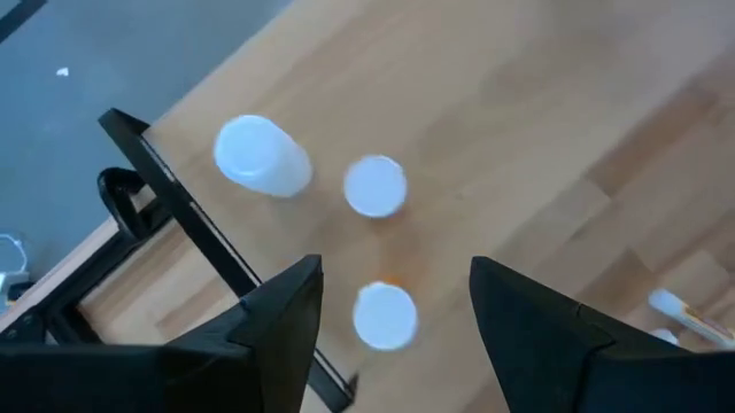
If the aim is to nudge the white bottle at [261, 160] so it ends up nearer the white cap at [384, 314], should the gripper contact the white bottle at [261, 160] on its left or right side from the camera's perspective? Answer: left
Which arrow key, right or left, moves a cursor on this image from the white bottle at [261, 160] toward the white cap at [384, 314]? Answer: right
